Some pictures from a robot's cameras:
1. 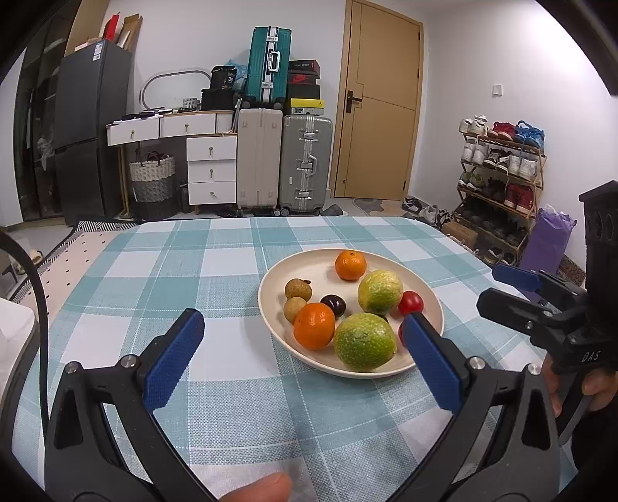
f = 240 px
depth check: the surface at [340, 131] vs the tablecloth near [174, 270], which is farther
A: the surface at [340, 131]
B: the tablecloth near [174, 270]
A
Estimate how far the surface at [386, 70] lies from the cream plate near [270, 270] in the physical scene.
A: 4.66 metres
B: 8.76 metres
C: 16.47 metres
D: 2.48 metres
D
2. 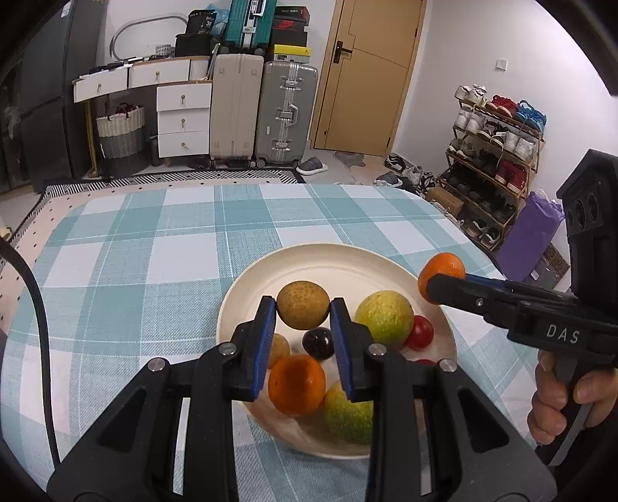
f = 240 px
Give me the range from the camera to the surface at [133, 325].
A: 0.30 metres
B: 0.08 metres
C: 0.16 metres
C
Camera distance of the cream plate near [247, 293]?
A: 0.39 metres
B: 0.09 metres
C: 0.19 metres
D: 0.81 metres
C
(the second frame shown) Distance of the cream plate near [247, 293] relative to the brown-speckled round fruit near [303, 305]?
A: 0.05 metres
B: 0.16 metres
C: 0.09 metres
C
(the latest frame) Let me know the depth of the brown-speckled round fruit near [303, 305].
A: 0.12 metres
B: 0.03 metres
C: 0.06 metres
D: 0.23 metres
A
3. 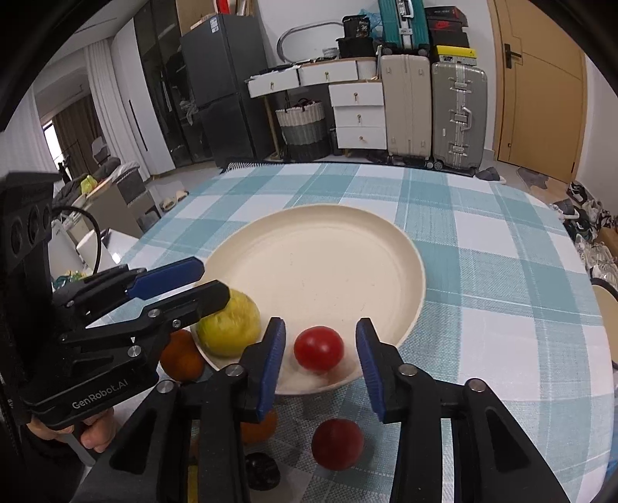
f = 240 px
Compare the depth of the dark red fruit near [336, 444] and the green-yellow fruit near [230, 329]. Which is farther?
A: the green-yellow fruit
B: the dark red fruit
A
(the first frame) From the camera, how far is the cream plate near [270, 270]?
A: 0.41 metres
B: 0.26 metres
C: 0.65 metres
B
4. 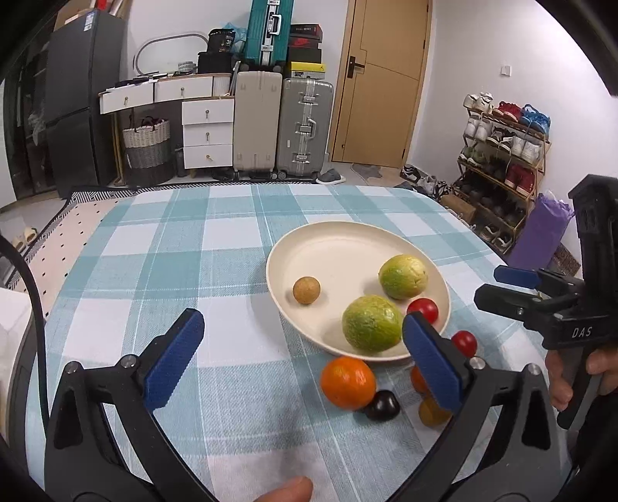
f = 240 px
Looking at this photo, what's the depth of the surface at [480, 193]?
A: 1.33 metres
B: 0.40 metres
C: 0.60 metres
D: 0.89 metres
A
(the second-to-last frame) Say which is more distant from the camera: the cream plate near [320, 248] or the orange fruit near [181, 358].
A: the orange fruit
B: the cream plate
B
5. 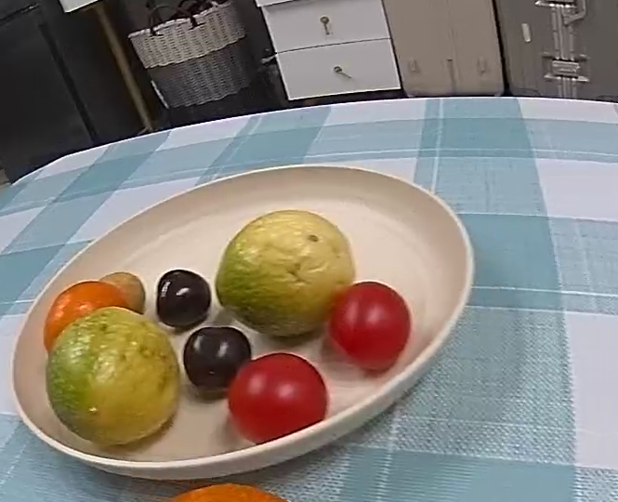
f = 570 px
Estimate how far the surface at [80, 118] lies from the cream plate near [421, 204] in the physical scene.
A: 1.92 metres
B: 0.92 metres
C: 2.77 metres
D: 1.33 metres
A
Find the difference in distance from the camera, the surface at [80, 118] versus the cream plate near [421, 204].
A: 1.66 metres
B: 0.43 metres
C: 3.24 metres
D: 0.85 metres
A
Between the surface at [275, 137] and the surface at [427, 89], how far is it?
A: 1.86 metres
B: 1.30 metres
B
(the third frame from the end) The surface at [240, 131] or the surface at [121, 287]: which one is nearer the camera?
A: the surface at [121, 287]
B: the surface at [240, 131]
A
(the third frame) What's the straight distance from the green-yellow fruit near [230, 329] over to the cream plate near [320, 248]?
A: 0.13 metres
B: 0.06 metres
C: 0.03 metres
A
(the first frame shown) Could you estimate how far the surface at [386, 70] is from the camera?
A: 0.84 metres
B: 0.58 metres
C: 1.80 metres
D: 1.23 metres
C
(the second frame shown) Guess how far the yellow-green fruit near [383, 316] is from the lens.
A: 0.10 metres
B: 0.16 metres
B
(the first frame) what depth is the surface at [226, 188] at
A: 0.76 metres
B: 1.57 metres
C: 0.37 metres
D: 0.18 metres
B
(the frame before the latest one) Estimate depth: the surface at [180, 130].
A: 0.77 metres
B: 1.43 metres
B
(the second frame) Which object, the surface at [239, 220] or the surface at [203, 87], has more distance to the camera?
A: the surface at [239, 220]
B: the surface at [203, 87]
B
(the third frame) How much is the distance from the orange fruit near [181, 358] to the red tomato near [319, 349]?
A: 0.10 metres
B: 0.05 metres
A
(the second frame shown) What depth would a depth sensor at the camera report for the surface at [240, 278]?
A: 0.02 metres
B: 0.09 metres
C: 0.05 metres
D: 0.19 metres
D
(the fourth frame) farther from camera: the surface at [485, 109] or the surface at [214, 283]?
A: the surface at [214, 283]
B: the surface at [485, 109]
B
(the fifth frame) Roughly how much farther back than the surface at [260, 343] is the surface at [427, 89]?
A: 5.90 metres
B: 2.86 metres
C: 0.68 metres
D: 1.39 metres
D
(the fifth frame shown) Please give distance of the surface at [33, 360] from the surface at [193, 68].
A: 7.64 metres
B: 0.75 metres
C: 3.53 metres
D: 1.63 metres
D
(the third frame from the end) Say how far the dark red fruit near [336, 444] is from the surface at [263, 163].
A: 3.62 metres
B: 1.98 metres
B
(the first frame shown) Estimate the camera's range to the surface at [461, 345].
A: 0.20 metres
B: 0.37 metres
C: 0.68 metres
A
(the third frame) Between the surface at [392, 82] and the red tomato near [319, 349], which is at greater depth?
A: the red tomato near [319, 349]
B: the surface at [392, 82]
B
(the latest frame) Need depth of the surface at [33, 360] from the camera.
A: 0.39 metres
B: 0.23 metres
B
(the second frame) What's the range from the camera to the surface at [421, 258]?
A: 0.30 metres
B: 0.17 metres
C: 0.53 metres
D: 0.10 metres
A
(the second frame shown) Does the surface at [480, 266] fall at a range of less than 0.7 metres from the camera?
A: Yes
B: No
A
